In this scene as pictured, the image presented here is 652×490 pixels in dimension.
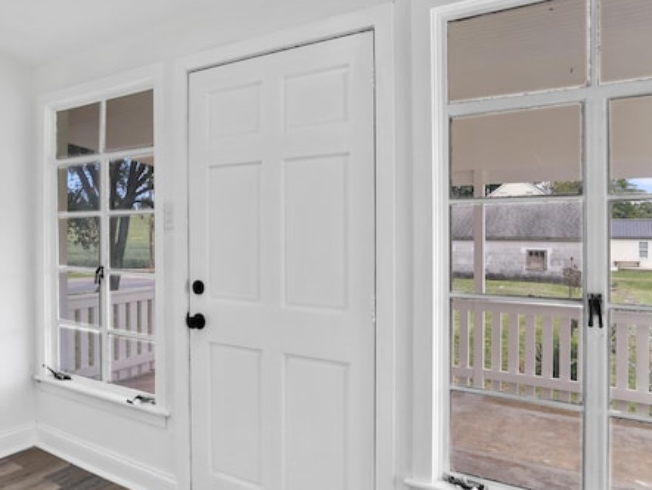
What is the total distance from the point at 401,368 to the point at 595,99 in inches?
42.7

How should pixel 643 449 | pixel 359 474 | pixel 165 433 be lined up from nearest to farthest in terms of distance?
pixel 643 449 < pixel 359 474 < pixel 165 433

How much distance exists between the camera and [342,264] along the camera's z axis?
203 cm

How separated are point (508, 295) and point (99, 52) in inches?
94.3

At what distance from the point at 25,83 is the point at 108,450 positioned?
2.21 m

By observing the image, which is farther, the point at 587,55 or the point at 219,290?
the point at 219,290

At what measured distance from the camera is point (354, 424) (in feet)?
6.59

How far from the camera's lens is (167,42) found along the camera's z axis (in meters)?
2.45

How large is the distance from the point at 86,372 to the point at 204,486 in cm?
107

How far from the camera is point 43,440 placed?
119 inches

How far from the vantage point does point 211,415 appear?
2.35 metres

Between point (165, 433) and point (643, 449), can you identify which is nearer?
point (643, 449)

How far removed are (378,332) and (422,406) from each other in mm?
296

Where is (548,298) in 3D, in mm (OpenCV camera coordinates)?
(719, 176, 1762)

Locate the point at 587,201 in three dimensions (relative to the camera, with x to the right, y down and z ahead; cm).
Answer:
(81, -14, 168)

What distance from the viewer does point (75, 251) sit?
9.76ft

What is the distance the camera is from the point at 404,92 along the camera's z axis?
189 cm

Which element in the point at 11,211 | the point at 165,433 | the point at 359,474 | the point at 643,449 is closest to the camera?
the point at 643,449

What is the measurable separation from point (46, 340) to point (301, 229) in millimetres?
1962

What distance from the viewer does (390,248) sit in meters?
1.92

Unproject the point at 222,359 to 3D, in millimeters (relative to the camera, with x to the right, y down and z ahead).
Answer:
(-475, 518, 2320)

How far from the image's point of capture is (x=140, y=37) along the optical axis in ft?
8.38

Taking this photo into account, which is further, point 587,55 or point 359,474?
point 359,474
